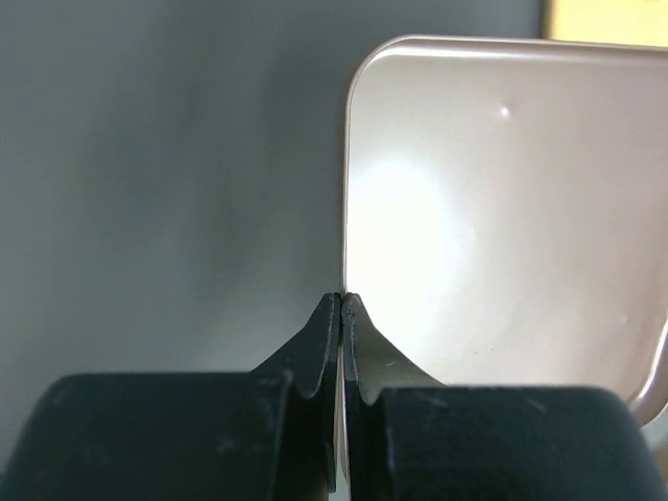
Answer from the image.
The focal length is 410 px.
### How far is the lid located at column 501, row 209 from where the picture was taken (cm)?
16 centimeters

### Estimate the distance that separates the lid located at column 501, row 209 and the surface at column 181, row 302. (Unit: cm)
18 centimeters

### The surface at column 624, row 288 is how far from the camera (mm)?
194 millimeters

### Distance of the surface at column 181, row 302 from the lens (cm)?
23 centimeters

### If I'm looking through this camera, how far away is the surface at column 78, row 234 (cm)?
21 centimeters

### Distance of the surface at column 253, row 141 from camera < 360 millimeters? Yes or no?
yes

